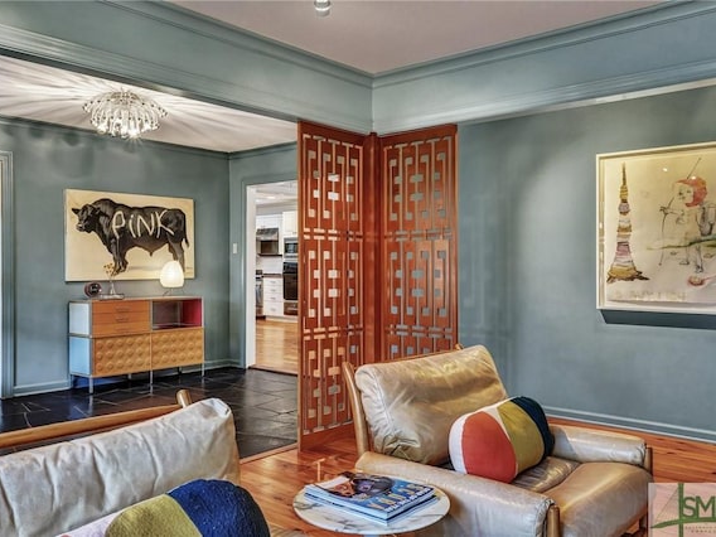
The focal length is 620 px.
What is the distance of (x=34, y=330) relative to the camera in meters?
6.18

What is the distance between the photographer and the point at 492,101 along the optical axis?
404 centimetres

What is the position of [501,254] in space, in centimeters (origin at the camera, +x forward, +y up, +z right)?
(519, 12, 121)

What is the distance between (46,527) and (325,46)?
3336mm

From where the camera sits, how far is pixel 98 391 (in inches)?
249

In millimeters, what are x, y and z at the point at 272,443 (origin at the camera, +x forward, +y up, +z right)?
(4443, -1245, -606)

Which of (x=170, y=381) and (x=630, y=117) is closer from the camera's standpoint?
(x=630, y=117)

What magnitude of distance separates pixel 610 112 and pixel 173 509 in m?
4.39

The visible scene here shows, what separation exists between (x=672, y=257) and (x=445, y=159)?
1.75 metres

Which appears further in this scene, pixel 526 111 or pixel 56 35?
pixel 526 111

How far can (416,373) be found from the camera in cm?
260

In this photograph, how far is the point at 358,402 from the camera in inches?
97.8

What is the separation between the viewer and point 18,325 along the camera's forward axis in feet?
19.8

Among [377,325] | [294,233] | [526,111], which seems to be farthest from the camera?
[294,233]

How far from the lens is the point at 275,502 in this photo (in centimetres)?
333

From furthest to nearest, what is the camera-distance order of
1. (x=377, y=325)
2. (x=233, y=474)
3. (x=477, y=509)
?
(x=377, y=325) → (x=477, y=509) → (x=233, y=474)

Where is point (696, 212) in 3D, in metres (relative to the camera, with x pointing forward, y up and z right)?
(4.24, 0.39, 2.35)

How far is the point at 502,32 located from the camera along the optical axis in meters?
3.72

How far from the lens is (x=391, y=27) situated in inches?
144

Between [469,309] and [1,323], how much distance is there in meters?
4.36

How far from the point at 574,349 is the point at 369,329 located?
1.61 metres

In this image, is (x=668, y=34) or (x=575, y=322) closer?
(x=668, y=34)

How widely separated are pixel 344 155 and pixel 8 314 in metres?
3.71
